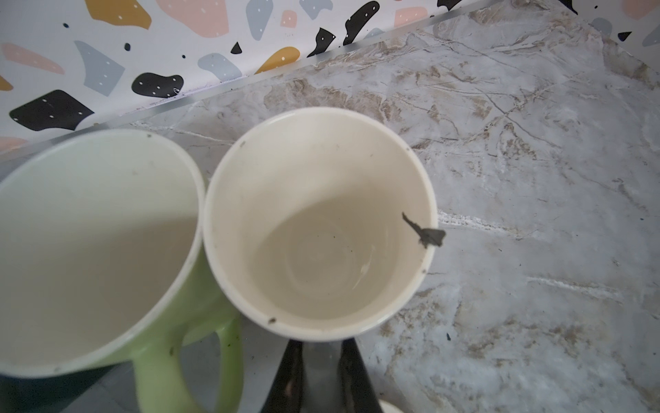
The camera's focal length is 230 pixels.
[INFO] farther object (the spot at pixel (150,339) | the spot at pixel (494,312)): spot at pixel (494,312)
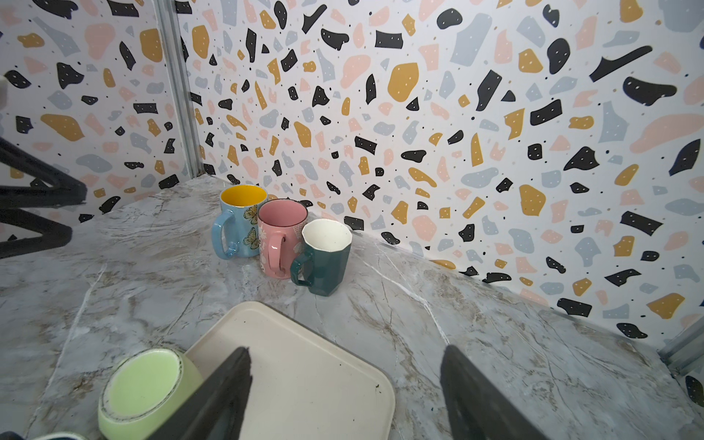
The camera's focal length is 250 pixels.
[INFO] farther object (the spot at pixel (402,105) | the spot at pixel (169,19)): spot at pixel (169,19)
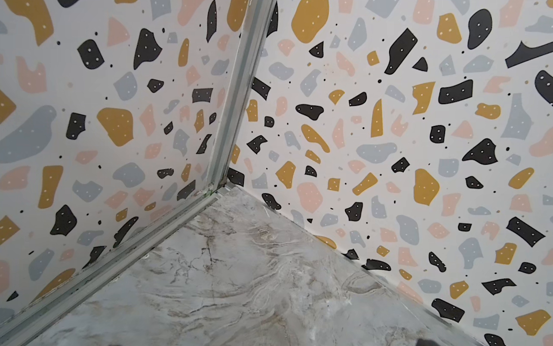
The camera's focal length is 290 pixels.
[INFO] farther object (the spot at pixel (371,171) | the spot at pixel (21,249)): spot at pixel (371,171)
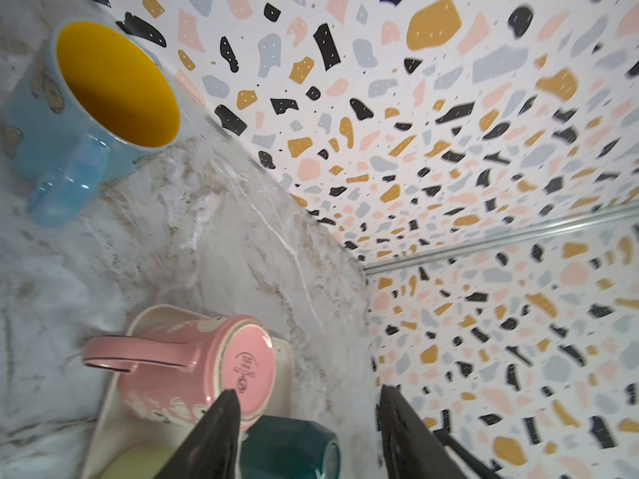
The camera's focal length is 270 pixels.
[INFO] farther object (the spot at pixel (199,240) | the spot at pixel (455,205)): spot at pixel (455,205)
